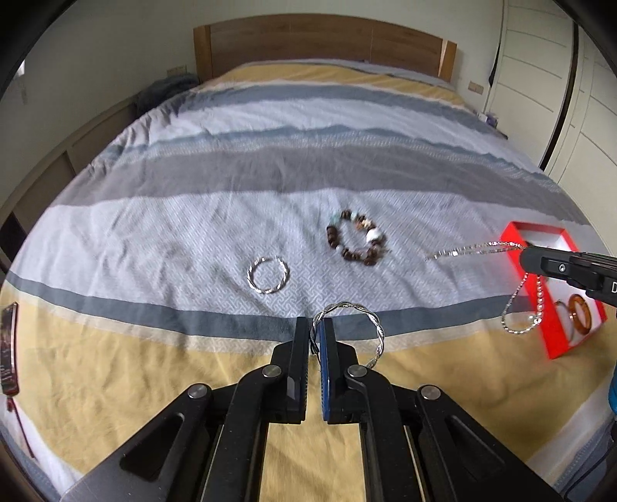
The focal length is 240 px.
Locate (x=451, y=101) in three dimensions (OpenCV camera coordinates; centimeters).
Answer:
(80.0, -93.7, 97.0)

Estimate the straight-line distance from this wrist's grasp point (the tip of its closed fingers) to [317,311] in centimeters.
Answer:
7.5

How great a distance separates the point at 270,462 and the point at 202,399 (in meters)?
0.118

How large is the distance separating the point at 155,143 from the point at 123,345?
0.530 meters

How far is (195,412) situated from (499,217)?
0.447 meters

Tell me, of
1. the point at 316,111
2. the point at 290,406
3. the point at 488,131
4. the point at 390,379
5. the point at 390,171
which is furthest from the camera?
the point at 488,131

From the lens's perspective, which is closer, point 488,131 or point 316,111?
point 316,111

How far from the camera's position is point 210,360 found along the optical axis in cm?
17.0

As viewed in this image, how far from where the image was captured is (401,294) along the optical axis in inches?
8.44

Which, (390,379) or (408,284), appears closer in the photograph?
(390,379)

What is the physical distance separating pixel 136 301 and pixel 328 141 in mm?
416

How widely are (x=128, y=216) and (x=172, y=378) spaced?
25.1 cm

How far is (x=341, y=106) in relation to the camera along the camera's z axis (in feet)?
2.011

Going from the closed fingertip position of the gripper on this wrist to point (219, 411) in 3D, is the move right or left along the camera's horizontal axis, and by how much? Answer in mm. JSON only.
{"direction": "left", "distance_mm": 31}

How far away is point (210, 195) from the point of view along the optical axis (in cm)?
30.2

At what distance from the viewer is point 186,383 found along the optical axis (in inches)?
6.01

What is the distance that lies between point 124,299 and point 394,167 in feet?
1.395

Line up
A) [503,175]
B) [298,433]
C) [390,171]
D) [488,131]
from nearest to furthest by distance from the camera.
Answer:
[298,433], [390,171], [503,175], [488,131]

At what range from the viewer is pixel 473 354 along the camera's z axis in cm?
17.2

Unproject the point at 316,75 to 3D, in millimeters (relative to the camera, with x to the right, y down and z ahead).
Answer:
(14, -957, 941)

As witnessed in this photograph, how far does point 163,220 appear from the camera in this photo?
0.872 ft

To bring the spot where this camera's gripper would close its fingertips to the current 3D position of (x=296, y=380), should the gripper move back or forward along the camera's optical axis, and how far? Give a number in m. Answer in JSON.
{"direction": "back", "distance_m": 0.054}

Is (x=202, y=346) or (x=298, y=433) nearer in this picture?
(x=298, y=433)

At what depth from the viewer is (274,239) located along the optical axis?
25.1cm

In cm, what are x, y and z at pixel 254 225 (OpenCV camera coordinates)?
(-6.8, -4.3, 26.6)

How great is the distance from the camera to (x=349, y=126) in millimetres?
482

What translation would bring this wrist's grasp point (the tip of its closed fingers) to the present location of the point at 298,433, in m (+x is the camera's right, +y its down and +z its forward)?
(-0.011, 0.088, 0.009)
